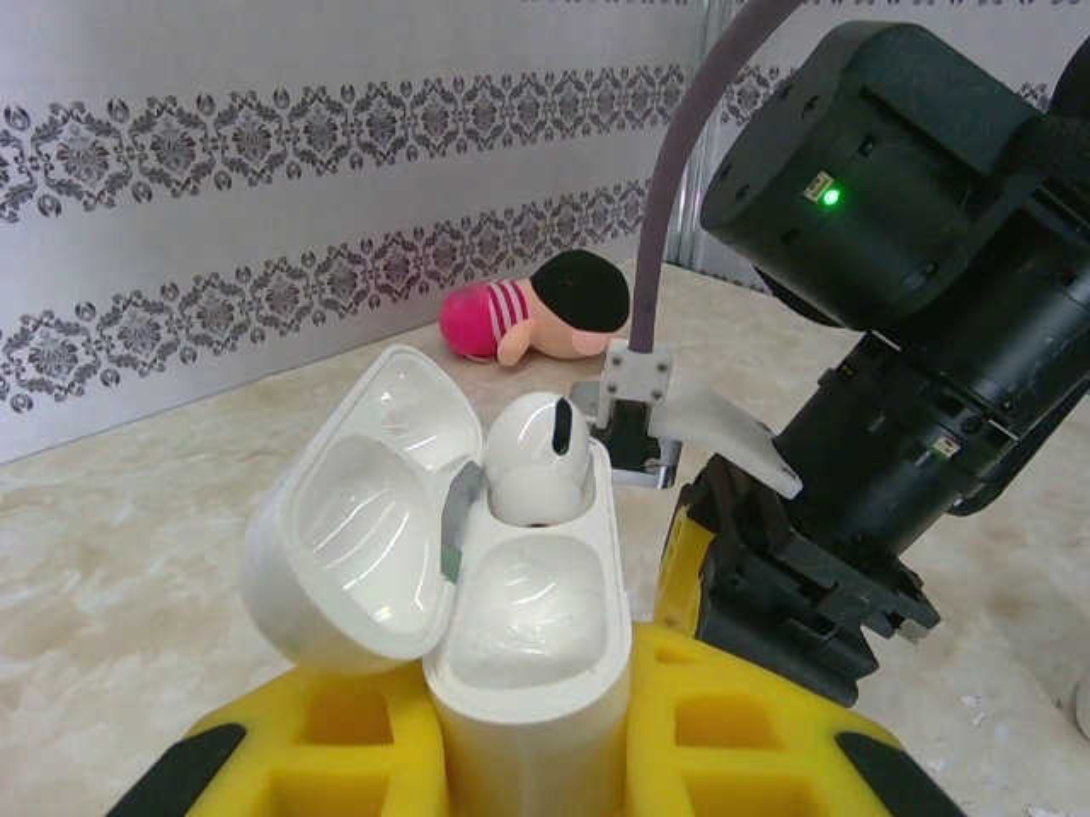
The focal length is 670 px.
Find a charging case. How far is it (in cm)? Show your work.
Location: (380, 565)
Opposite edges: (312, 441), (626, 703)
Size in the image = √((626 − 312)² + (703 − 441)²) = 409 px
True size ≈ 4.2 cm
Distance = focal length × true size ÷ size in the image = 670 × 4.2 ÷ 409 = 6.9 cm
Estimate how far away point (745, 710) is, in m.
0.070
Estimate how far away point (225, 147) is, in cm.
52.1
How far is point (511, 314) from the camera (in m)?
0.615
